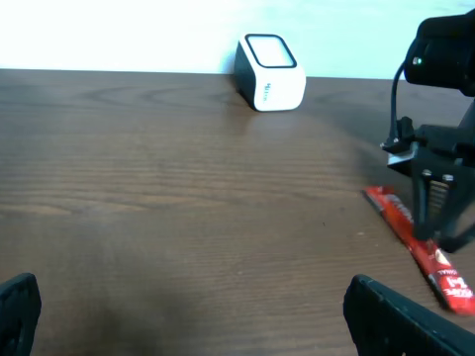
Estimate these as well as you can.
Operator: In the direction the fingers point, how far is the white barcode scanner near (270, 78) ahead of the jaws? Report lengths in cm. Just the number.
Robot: 42.8
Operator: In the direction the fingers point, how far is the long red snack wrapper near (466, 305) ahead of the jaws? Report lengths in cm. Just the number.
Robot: 12.4
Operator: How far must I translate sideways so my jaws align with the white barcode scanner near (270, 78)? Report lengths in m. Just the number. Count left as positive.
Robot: -0.120
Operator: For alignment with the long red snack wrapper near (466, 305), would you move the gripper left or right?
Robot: right
